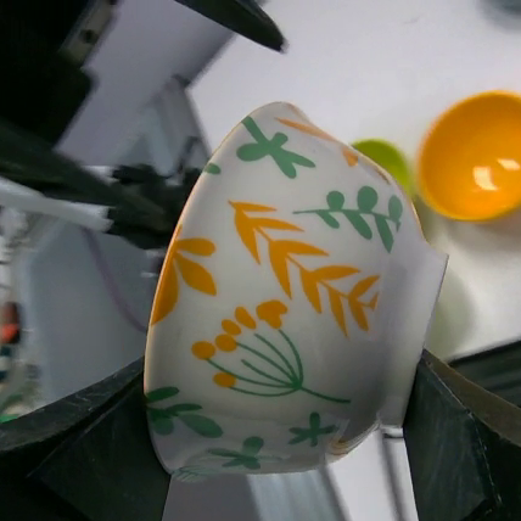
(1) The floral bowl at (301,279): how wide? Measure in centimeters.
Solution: 6.4 cm
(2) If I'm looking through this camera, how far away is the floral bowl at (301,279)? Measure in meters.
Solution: 0.101 m
